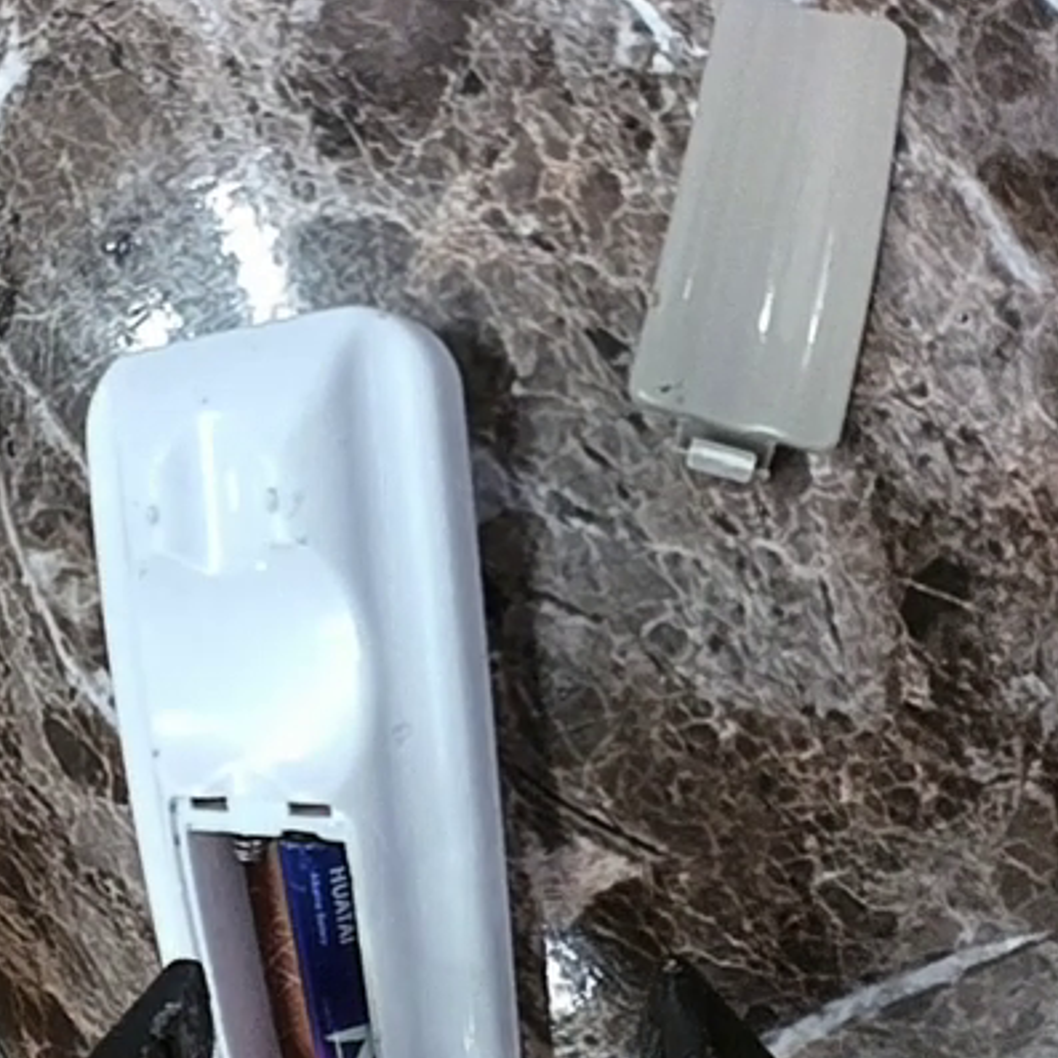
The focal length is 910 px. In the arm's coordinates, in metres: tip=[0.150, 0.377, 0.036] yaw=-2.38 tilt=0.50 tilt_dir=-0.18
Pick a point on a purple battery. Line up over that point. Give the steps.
Purple battery: at (315, 864)
Where the gripper would land: (437, 986)
Gap right in the image ≈ -0.014 m
Gap up in the image ≈ 0.014 m
Image right, in the arm's axes = (cos(yaw), sin(yaw)) = (cos(-2.38), sin(-2.38)) = (-0.724, -0.690)
Image up, in the arm's axes = (-sin(yaw), cos(yaw)) = (0.690, -0.724)
Move = gap right × image right + gap up × image up = -0.014 × (-0.724, -0.690) + 0.014 × (0.690, -0.724) = (0.020, 0.000) m
Goal = tip + move = (0.150, 0.377) + (0.020, 0.000) = (0.170, 0.377) m
Distance to move = √(0.020² + 0.000²) = 0.02000 m
Lined up to begin with (within 0.02 m)? 0.02000 ≥ 0.02, so no
